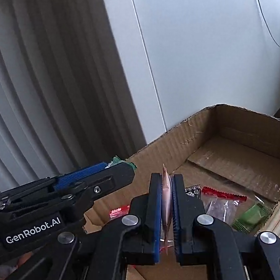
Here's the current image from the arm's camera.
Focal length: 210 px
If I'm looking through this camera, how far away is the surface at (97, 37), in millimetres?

223

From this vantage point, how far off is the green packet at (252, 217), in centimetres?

19.3

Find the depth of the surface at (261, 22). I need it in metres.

0.360

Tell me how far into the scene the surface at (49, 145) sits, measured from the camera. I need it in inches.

13.1

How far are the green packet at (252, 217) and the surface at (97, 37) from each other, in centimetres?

27.8

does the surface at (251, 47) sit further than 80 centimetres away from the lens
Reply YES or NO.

NO

